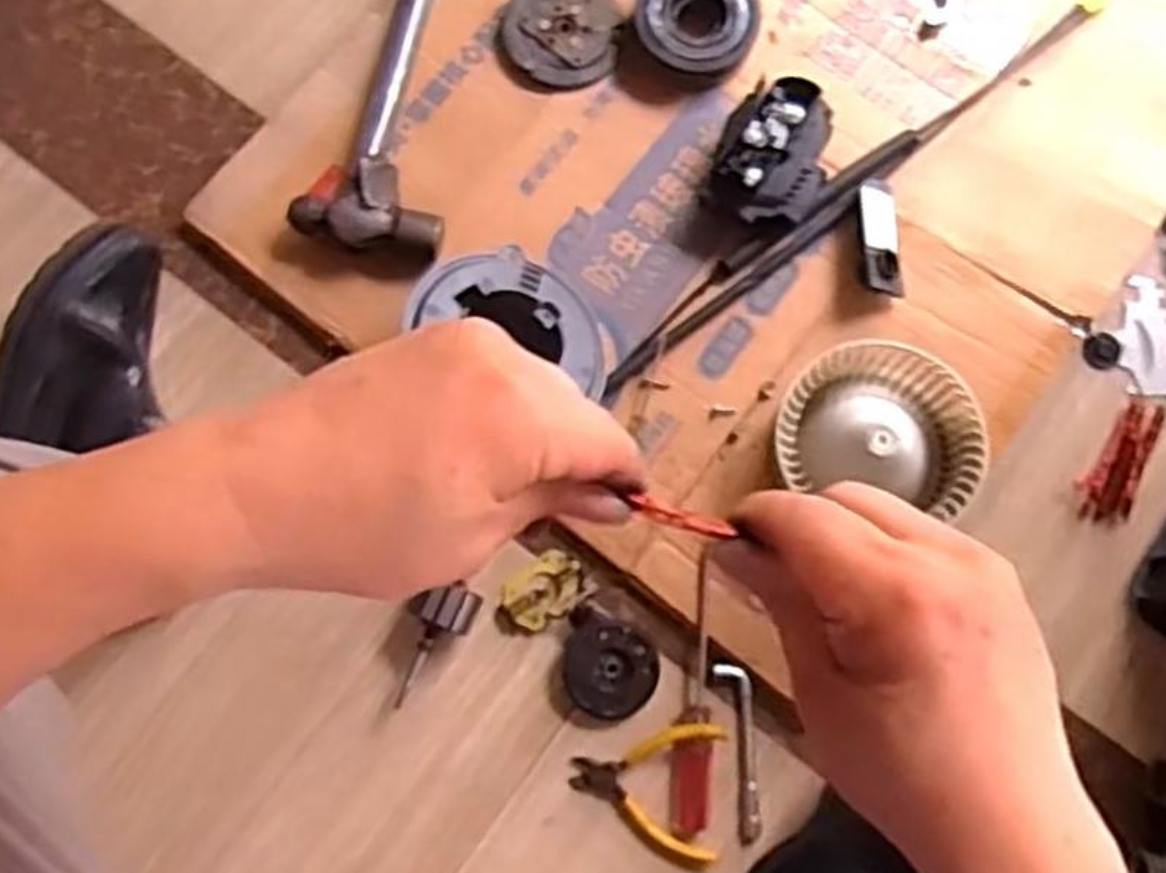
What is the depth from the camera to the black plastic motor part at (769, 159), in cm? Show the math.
Edge pixels: (779, 78), (779, 222)
Actual size across the view ≈ 11.4 cm
Size in pixels = 222 - 78 = 144 px
Focal length ≈ 1050 px
Depth = focal length · actual size / size in pixels = 1050 · 11.4 / 144 = 83.1 cm
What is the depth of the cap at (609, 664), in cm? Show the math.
Edge pixels: (609, 617), (609, 725)
Actual size across the view ≈ 7.9 cm
Size in pixels = 725 - 617 = 108 px
Depth = focal length · actual size / size in pixels = 1050 · 7.9 / 108 = 76.8 cm
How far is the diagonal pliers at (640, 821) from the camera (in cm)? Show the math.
Edge pixels: (571, 761), (716, 861)
Actual size across the view ≈ 12.6 cm
Size in pixels = √((716 - 571)² + (861 - 761)²) = 176 px
Depth = focal length · actual size / size in pixels = 1050 · 12.6 / 176 = 75.2 cm
